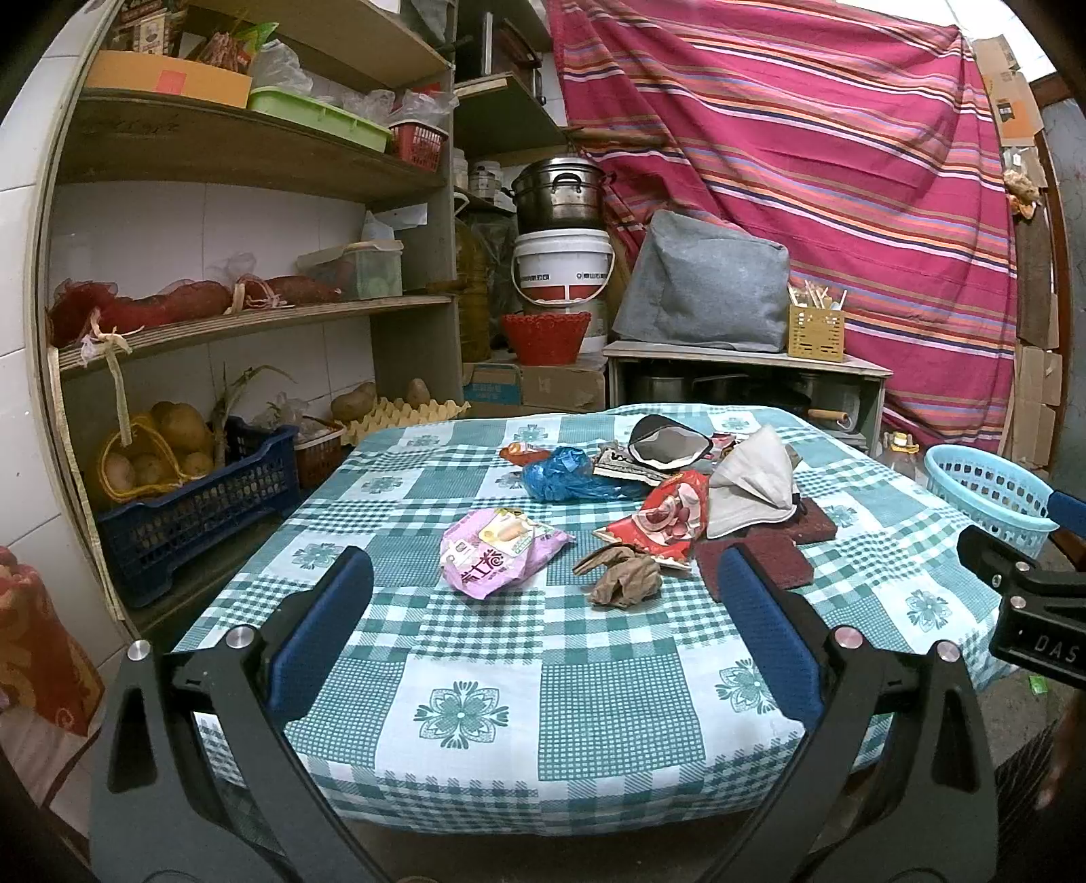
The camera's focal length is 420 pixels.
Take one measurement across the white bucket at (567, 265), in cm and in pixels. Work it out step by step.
Actual size ≈ 31.1 cm
Edges: (511, 272), (613, 261)
Size in the image = √((613 − 511)² + (272 − 261)²) = 103 px
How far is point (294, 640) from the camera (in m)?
0.066
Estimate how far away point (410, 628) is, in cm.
24.4
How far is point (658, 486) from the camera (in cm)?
35.7
